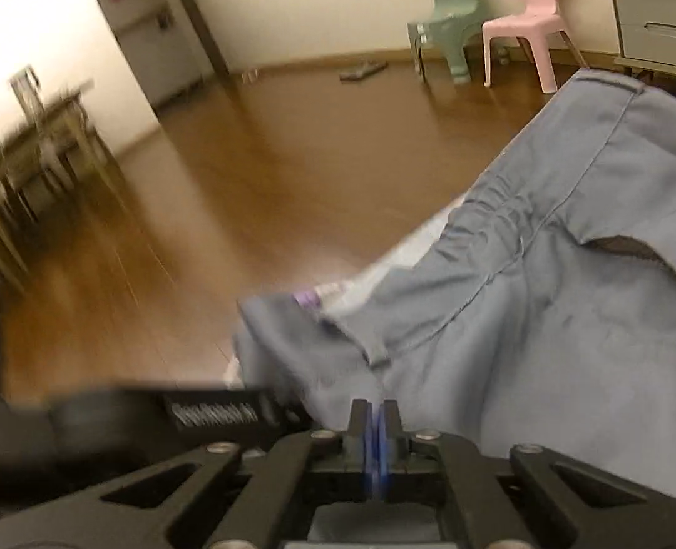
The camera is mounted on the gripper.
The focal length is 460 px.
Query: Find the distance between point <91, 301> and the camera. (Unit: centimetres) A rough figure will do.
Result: 166 centimetres.
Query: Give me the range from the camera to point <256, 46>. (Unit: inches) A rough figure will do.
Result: 163 inches.
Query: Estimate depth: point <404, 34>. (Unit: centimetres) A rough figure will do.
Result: 263 centimetres.
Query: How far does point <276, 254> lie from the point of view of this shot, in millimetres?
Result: 1345 millimetres.
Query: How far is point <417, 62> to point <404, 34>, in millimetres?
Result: 468 millimetres.
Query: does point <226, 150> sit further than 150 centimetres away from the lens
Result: Yes.
